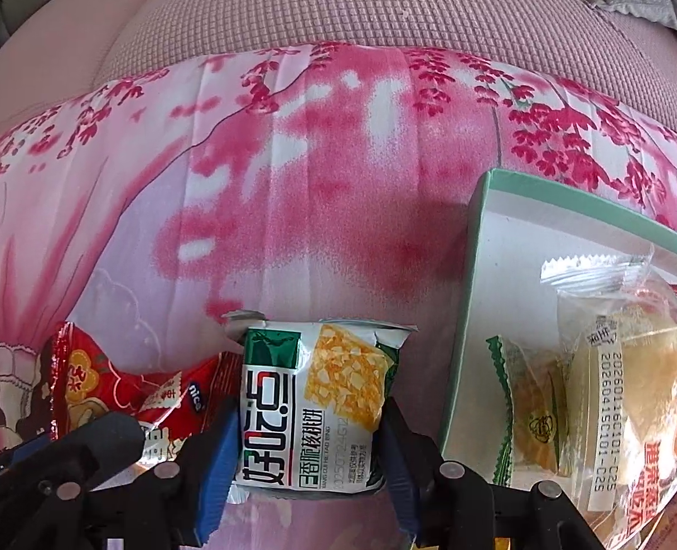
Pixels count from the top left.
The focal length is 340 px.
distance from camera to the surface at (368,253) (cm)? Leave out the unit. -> 14.3
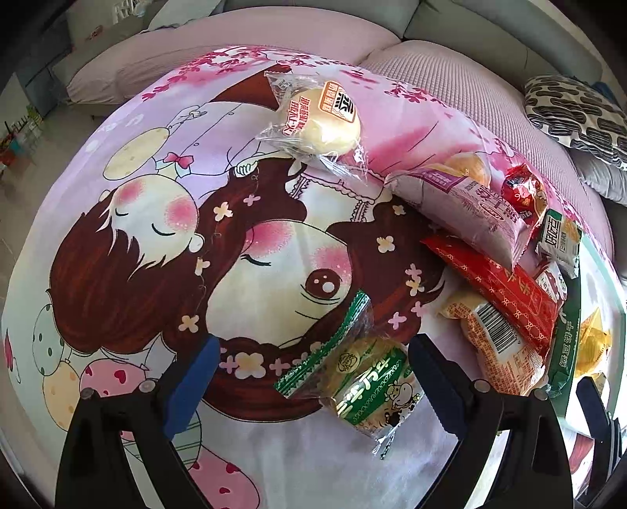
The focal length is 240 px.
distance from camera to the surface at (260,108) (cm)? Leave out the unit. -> 17.3
